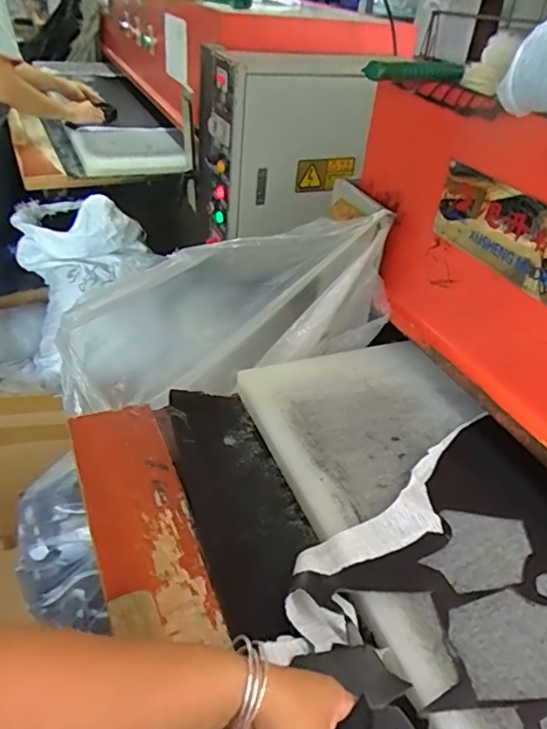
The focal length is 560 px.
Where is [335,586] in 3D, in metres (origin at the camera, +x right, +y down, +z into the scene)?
(0.063, 0.227, 0.574)

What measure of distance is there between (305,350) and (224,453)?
0.26 metres

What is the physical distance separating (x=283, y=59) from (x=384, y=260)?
1.612 ft

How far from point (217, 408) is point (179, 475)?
131 mm

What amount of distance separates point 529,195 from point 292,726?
1.955 feet

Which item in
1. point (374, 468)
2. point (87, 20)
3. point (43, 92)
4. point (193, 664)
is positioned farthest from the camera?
point (87, 20)

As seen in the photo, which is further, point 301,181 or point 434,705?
point 301,181

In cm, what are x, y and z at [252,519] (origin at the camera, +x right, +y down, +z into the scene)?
(-2.5, 18.4, 66.4)

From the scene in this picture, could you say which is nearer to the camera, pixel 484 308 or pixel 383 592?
pixel 383 592

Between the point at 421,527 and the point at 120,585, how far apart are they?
0.33 m

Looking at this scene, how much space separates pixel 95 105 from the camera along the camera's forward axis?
5.675 ft

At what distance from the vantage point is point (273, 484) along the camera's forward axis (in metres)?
0.73

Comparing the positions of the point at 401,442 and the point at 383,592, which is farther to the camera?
the point at 401,442

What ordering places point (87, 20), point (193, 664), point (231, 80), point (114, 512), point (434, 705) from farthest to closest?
point (87, 20) > point (231, 80) > point (114, 512) > point (434, 705) > point (193, 664)

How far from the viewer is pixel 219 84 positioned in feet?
3.88

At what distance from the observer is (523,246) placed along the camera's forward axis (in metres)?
0.69

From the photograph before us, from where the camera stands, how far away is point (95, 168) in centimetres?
148.4

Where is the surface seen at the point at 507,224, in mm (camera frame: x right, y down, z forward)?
(292, -175, 701)

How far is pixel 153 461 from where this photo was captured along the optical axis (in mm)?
706

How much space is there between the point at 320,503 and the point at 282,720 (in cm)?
30.0

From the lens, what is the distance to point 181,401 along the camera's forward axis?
78.1cm

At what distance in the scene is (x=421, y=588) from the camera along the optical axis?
1.904ft

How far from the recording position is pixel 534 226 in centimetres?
66.5
